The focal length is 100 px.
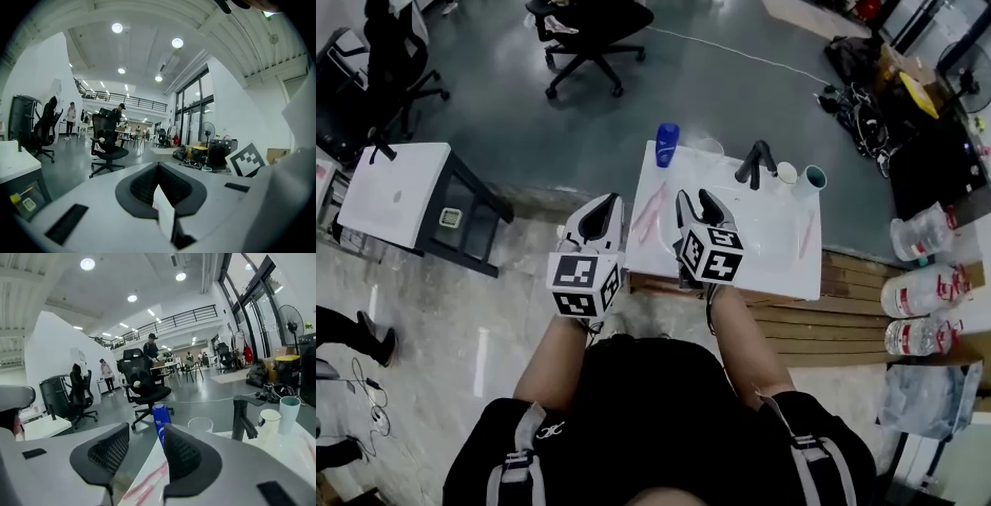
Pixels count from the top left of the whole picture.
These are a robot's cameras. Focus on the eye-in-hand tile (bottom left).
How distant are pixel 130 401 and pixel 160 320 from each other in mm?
6208

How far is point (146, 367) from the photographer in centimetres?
166.5

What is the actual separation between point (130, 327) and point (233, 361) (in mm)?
7438

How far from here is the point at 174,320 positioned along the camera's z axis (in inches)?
220.56

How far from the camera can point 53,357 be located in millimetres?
1897

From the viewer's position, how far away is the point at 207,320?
16.317ft

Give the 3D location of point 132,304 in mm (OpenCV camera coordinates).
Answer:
(-1634, -5154, 5736)

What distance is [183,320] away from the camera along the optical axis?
5.638 metres

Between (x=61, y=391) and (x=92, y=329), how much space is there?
8.457 m

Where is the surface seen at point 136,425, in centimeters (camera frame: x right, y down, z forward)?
(-30.6, 69.1, 139.4)

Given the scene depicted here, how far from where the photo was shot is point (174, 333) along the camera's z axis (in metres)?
5.814

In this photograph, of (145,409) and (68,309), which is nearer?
(145,409)

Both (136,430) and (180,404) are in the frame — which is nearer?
(136,430)

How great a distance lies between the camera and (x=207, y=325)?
5.097 metres

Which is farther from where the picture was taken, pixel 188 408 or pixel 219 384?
pixel 219 384

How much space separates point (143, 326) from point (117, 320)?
2279 millimetres

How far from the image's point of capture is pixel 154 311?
625.3cm
